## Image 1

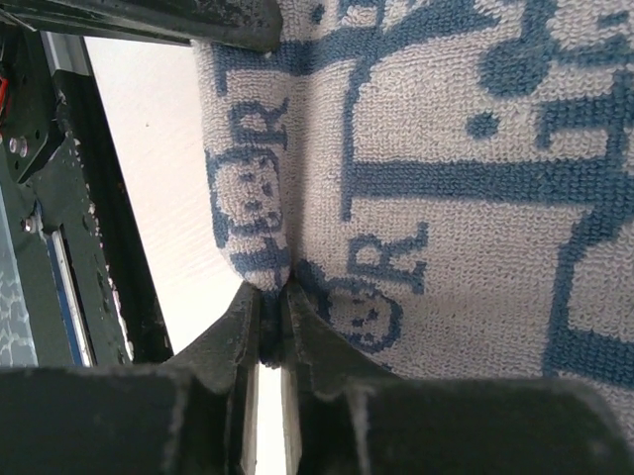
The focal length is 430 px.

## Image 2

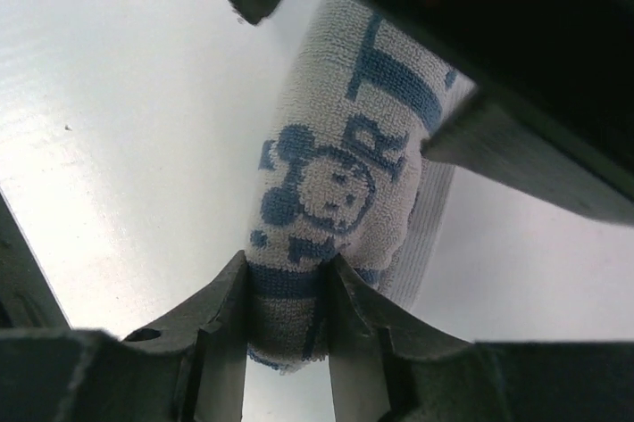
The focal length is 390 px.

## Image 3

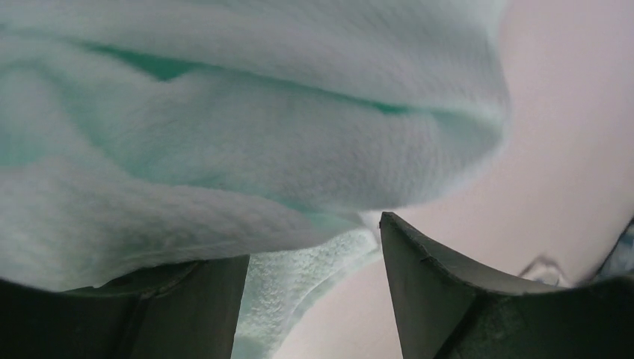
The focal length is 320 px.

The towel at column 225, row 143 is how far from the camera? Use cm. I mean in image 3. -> 12.2
